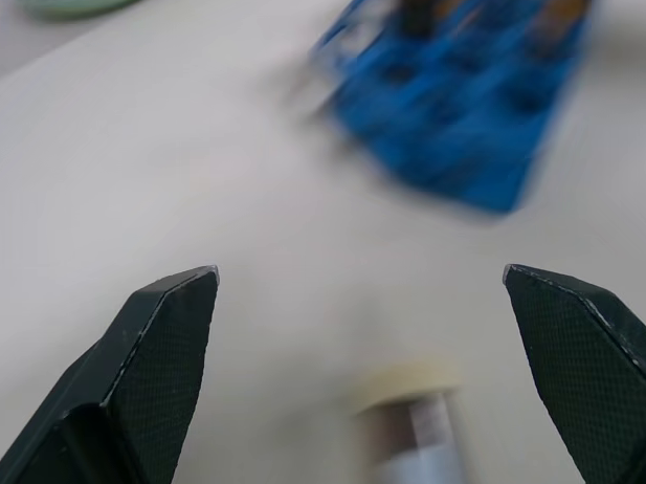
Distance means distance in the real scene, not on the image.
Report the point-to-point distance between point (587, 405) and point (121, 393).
7.5cm
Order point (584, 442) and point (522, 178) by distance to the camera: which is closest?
point (584, 442)
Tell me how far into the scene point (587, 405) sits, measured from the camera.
7.1cm
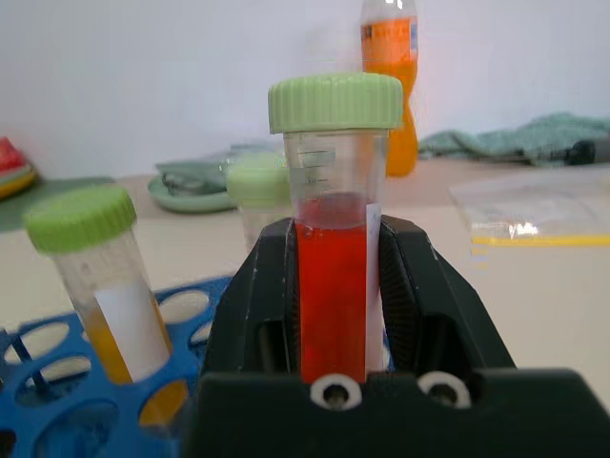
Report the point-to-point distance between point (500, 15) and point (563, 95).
13.8cm
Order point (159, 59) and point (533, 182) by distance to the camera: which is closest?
point (533, 182)
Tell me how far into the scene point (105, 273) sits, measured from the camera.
12.7cm
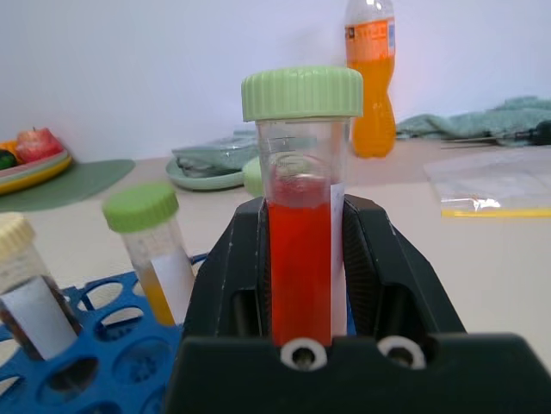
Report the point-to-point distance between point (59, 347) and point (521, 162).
49.0cm
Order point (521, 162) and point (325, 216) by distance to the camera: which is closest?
point (325, 216)
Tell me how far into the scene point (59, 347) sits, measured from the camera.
17.6cm
